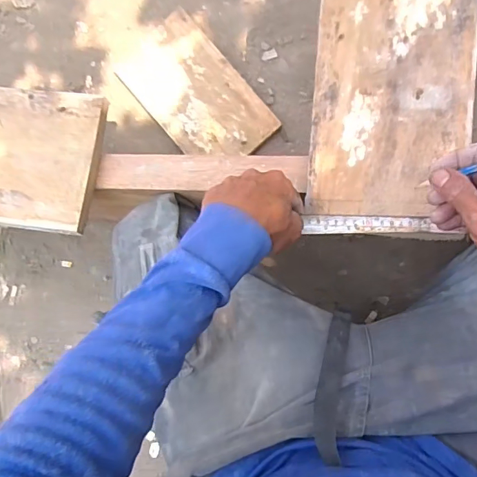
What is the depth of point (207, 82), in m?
0.80
